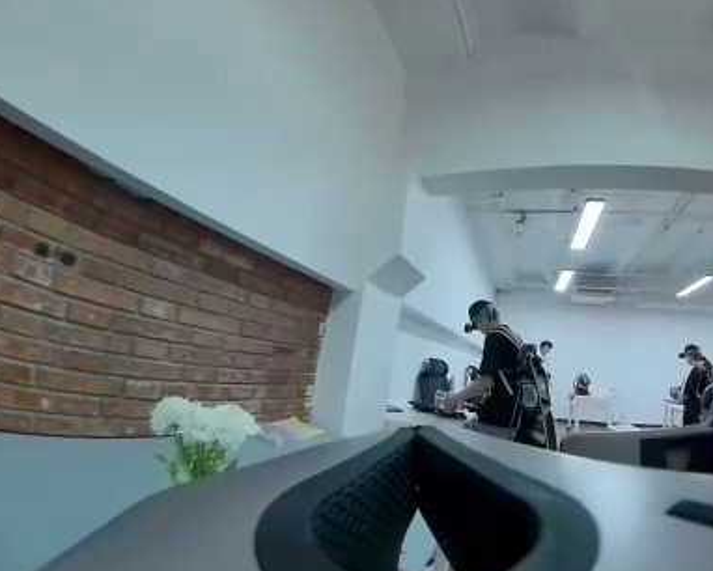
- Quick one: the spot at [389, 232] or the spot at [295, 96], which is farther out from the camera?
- the spot at [389, 232]
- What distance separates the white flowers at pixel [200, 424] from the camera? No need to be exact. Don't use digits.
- three hundred eighteen millimetres
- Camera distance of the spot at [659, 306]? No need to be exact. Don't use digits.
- three thousand four hundred twenty-three millimetres
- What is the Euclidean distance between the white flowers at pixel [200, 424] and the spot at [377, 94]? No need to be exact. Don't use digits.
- one thousand seven hundred seventy-one millimetres
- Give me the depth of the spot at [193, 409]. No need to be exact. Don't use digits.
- three hundred thirty-four millimetres
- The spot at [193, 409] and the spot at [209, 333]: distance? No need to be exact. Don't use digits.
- six hundred fifty-five millimetres
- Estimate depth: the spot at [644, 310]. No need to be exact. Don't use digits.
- three thousand five hundred seventy-six millimetres
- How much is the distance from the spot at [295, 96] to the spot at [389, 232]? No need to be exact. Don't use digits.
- seven hundred thirty-five millimetres
